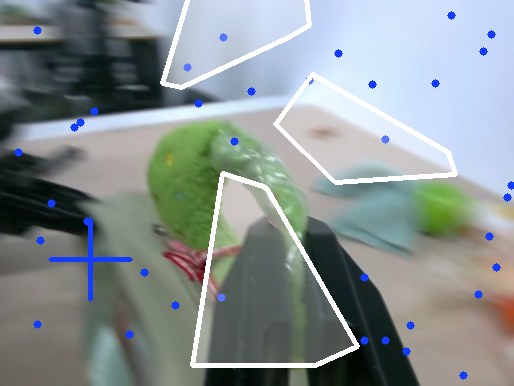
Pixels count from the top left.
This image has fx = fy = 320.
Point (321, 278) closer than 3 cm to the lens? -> nope
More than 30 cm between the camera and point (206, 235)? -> nope
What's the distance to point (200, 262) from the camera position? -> It's 13.3 cm away.
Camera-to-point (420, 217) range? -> It's about 42.0 cm away.
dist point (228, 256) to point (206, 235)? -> About 1.4 cm apart.
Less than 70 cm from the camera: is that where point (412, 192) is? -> yep
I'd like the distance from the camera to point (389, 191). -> Maybe 44.0 cm.
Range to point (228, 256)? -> Its depth is about 12.6 cm.
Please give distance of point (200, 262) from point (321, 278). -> About 7.8 cm.
